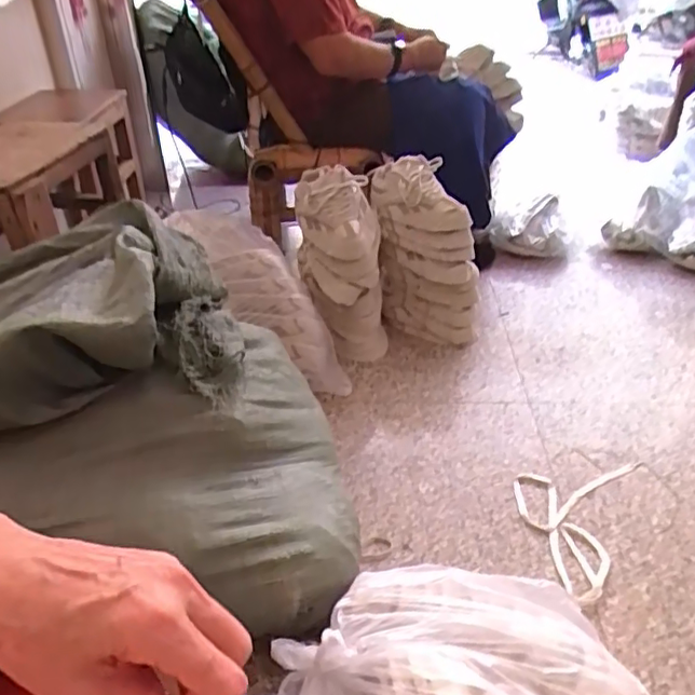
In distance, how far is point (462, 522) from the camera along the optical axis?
1021 millimetres

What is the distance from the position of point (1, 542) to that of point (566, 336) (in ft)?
4.390

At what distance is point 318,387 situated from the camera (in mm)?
1220

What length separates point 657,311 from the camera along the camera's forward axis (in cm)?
156.5

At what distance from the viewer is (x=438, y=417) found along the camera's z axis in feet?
4.069

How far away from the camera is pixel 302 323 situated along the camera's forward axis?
3.798 feet

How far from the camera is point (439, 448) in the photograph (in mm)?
1162

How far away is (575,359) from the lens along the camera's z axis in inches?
54.24

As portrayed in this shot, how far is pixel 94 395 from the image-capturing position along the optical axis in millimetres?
732

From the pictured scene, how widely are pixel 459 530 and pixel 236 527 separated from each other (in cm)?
41.3

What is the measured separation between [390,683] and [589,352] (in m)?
0.980

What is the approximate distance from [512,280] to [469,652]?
47.49 inches

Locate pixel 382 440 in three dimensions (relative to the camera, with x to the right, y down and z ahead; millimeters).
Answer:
(65, 174, 1186)

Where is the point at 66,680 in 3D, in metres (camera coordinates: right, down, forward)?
(-0.123, 0.146, 0.279)

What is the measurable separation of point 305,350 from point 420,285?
353mm

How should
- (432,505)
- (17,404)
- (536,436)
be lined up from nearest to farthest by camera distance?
(17,404) → (432,505) → (536,436)

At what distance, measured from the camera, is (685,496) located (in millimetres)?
1059

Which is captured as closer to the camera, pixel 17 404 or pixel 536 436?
pixel 17 404

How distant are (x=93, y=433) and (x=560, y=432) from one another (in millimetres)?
838

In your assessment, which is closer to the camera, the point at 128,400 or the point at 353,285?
the point at 128,400

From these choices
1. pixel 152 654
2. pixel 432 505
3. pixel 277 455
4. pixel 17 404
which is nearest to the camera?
pixel 152 654

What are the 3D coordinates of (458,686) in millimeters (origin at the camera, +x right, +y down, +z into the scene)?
(104, 320, 599)

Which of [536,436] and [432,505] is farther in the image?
[536,436]
